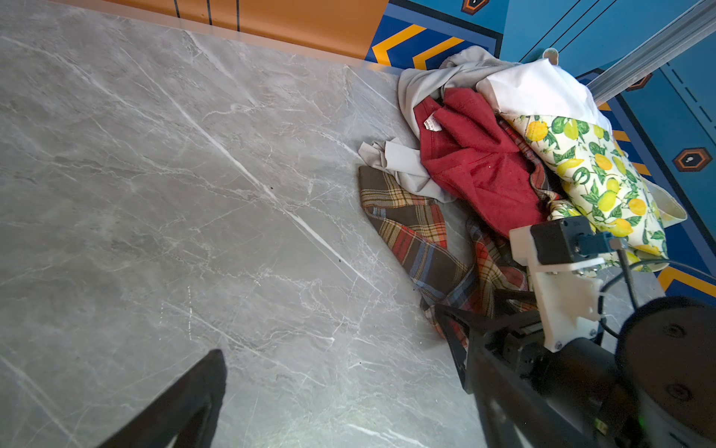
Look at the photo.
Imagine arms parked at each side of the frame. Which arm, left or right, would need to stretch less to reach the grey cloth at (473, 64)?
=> right
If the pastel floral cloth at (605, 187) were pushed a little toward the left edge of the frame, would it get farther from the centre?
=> no
